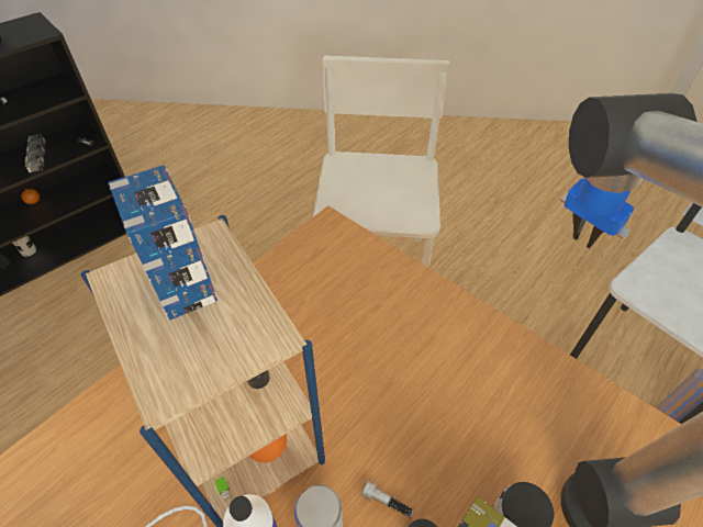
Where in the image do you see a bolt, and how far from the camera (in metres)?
[385,499], 0.874 metres

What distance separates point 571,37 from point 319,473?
2507mm

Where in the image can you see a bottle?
(248, 513)

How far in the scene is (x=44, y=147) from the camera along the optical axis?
6.568ft

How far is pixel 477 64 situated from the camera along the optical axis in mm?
2691

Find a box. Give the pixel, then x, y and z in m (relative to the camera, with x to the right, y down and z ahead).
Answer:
(164, 240), at (-0.204, -0.025, 0.553)

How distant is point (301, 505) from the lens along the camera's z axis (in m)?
0.788

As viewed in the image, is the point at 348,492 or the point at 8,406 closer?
the point at 348,492

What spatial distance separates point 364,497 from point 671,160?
0.697 metres

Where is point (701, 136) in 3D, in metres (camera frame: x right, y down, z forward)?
(0.369, -0.134, 0.535)

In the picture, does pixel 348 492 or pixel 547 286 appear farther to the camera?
pixel 547 286

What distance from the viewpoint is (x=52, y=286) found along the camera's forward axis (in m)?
2.137

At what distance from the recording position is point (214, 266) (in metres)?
0.705

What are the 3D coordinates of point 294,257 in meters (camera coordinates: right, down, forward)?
(-0.141, -0.015, 1.263)

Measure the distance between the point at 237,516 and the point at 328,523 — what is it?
15.6cm

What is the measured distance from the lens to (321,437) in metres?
0.841

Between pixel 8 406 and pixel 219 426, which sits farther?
pixel 8 406

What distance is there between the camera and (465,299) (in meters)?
1.180

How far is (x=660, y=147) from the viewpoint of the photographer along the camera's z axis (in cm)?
56.8

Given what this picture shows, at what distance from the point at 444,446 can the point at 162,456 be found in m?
0.550
